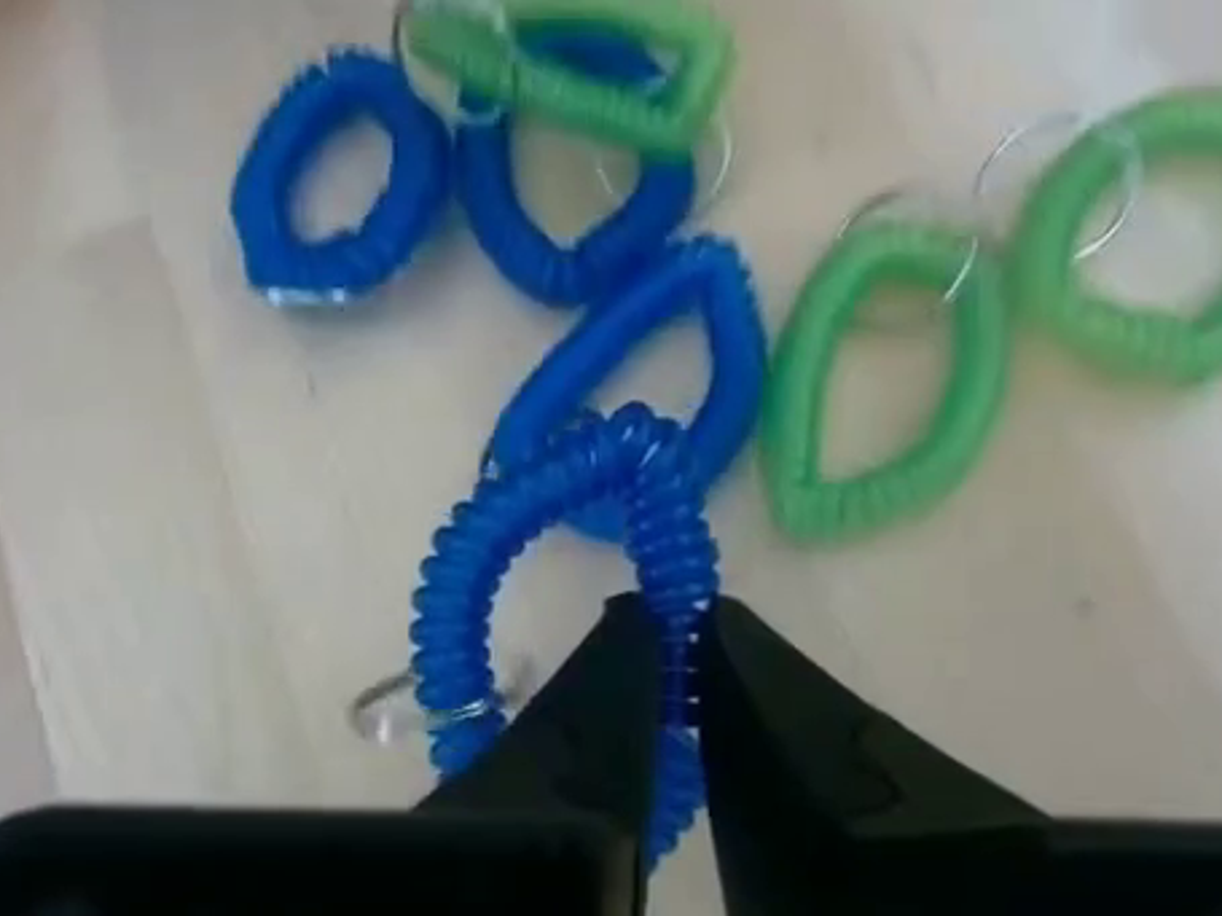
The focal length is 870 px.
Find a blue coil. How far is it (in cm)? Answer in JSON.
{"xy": [302, 269], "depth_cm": 15.9}
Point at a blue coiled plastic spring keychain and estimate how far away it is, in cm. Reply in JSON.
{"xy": [565, 278], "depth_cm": 15.5}
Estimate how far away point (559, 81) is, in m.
0.15
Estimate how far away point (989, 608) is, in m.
0.14
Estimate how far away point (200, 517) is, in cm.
16.3
